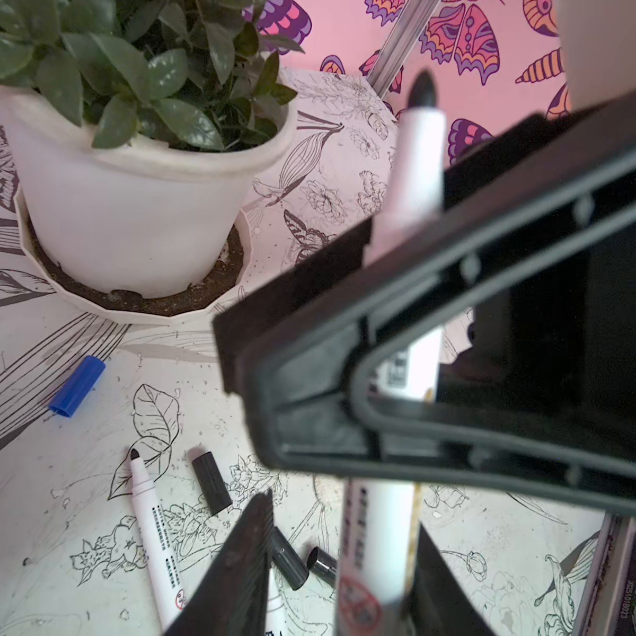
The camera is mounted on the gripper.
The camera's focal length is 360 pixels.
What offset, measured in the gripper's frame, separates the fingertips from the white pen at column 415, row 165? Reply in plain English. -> 0.01 m to the right, 0.08 m up and 0.00 m back, relative to the hand.
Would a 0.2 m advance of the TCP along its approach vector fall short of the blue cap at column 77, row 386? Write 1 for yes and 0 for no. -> 0
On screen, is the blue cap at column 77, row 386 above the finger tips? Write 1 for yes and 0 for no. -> 1.
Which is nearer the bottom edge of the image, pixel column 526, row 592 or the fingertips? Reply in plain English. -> Pixel column 526, row 592 is nearer the bottom of the image than the fingertips.
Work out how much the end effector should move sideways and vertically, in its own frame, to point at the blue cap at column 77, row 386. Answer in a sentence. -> To center the blue cap at column 77, row 386 on the tool axis, the gripper moves 0.15 m to the left and 0.05 m down.
